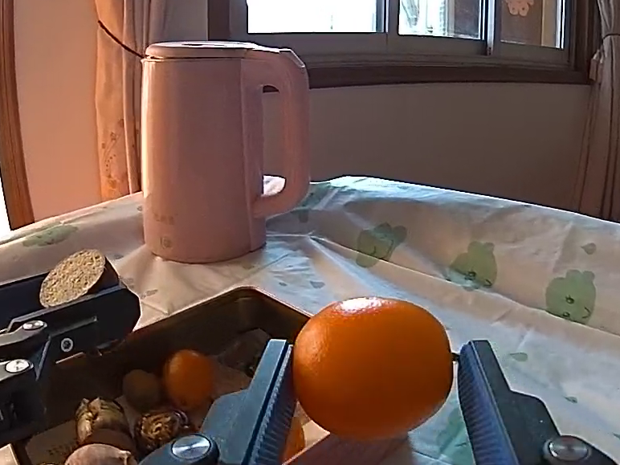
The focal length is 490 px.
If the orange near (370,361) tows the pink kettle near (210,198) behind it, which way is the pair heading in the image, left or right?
right

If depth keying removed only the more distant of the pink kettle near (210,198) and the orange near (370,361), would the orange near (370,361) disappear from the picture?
no

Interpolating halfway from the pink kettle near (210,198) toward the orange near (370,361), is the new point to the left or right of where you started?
right

